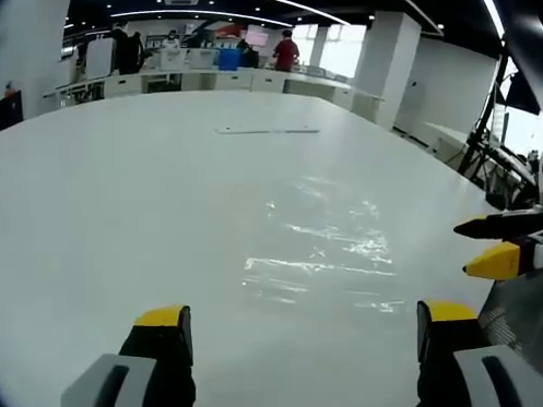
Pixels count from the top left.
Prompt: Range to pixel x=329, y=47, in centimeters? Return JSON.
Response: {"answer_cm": 465.7}

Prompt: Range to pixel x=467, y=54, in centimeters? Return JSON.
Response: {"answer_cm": 258.5}

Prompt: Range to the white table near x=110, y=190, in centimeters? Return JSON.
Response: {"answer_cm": 29.9}

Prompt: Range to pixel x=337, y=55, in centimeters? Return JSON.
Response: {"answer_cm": 451.4}

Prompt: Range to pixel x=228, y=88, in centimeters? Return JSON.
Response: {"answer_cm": 216.2}

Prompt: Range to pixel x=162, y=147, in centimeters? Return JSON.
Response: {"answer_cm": 43.9}

